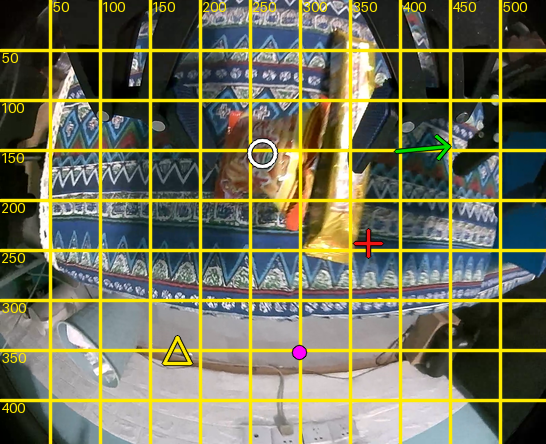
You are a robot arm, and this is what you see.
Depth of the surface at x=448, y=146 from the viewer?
About 17.7 cm.
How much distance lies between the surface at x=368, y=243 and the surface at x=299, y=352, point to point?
About 62.4 cm.
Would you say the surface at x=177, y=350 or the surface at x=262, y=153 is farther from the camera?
The surface at x=177, y=350.
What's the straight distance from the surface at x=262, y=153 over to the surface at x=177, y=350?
About 78.0 cm.
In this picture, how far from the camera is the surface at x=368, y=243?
About 18.5 cm.
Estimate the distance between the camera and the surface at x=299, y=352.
About 63.4 cm.
